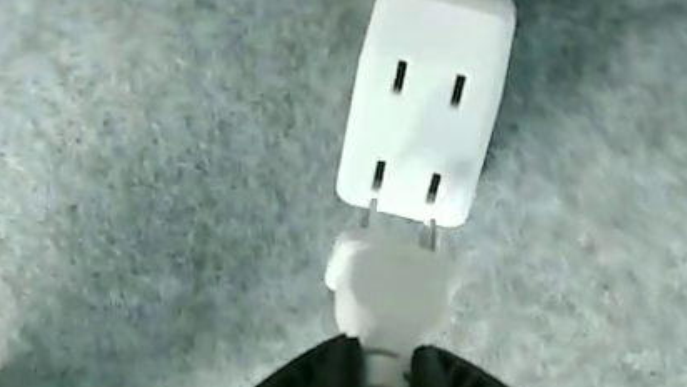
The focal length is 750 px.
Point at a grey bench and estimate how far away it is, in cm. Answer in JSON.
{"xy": [92, 62], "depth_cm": 17.0}
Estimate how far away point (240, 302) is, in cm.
19.7
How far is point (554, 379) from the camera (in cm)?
20.1
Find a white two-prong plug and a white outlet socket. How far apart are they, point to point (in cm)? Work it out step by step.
White two-prong plug: pixel (387, 287), depth ~ 13.1 cm
White outlet socket: pixel (424, 112), depth ~ 14.9 cm
Offset in the image plane ~ 3.4 cm
Depth offset = 14.9 - 13.1 = 1.8 cm
Total distance = sqrt(offset in the image plane**2 + depth offset**2) = sqrt(3.4**2 + 1.8**2) = 3.8 cm
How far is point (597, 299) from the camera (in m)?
0.189
